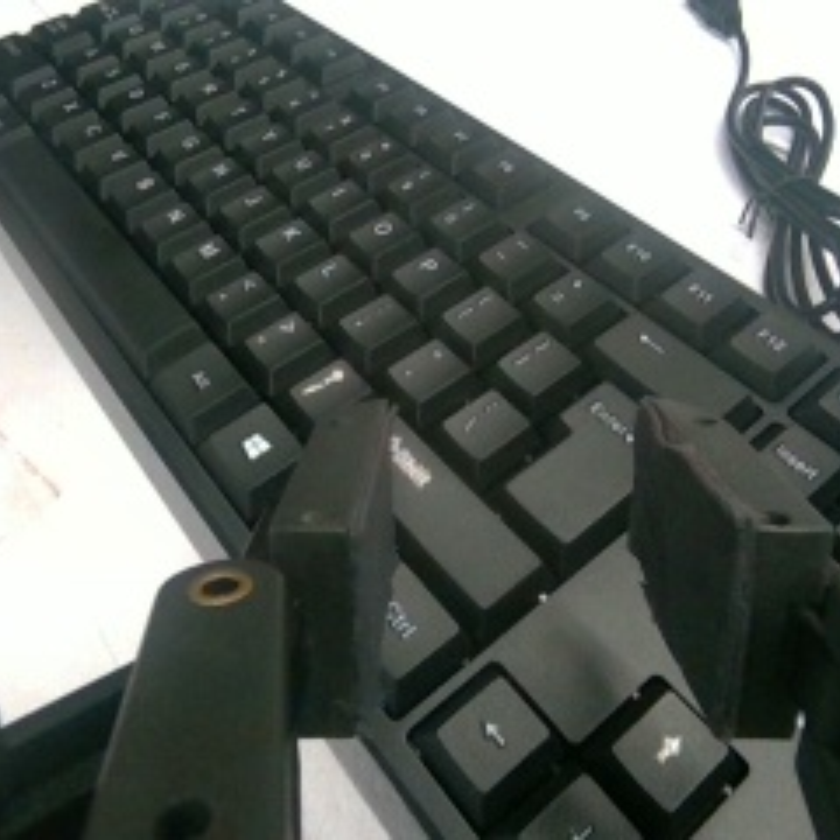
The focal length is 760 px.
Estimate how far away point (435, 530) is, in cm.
14.0
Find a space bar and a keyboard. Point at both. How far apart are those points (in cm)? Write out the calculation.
Space bar: at (152, 327), depth ~ 17.7 cm
Keyboard: at (306, 250), depth ~ 18.9 cm
Difference across the image ~ 4.0 cm
Depth difference = 18.9 - 17.7 = 1.2 cm
Total distance = sqrt(difference across the image**2 + depth difference**2) = sqrt(4.0**2 + 1.2**2) = 4.2 cm
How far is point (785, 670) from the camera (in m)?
0.075
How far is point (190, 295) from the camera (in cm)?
18.5
